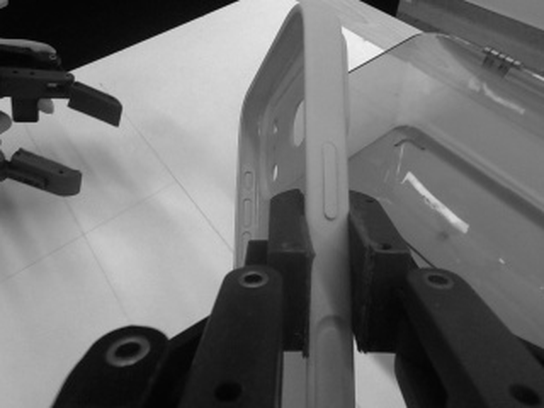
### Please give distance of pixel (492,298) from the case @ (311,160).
~9.4 in

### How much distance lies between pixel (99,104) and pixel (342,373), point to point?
~11.3 in

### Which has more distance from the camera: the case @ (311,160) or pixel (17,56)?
Pixel (17,56)

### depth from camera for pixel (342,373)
~3.1 in

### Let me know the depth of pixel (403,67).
~12.2 in

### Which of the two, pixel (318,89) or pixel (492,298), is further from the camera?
Pixel (492,298)

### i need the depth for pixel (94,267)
~12.1 in

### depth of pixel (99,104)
~11.6 in

